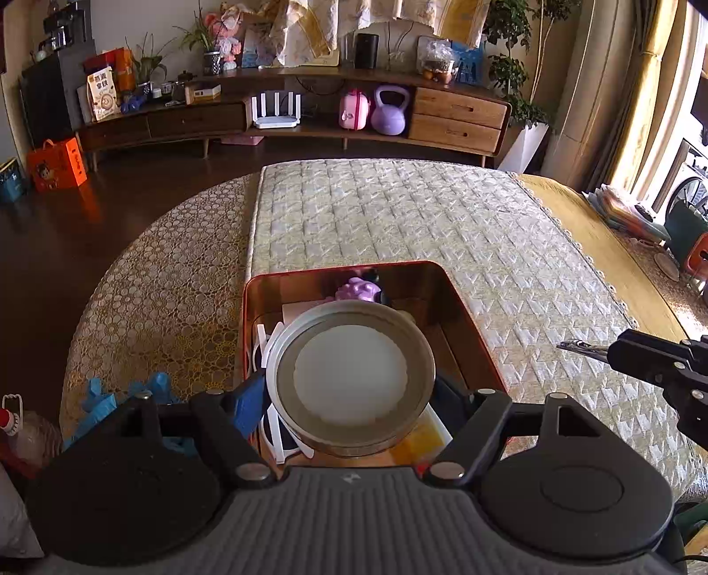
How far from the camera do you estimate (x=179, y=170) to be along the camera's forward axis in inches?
59.45

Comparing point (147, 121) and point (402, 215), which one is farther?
point (147, 121)

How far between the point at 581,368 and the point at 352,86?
66.44 inches

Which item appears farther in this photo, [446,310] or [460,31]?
[460,31]

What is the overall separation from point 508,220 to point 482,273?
16.5cm

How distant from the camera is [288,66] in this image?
4.683 feet

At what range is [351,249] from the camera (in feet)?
1.33

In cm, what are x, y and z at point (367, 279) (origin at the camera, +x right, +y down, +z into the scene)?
(1.6, -1.4, 30.6)

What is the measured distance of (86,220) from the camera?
4.008 ft

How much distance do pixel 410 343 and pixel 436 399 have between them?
0.03 meters

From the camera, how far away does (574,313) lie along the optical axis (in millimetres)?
362

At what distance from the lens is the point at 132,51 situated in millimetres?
1273

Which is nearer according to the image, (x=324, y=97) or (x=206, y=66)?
(x=206, y=66)

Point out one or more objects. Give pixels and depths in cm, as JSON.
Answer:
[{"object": "purple ridged toy", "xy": [358, 290], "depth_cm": 28.3}, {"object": "red box", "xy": [460, 319], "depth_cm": 27.7}]

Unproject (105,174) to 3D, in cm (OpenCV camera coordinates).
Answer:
(-149.6, -74.0, 152.1)

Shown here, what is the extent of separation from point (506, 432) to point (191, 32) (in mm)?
2070

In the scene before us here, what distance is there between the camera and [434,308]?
0.32 metres

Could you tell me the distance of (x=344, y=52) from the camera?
56.91 inches
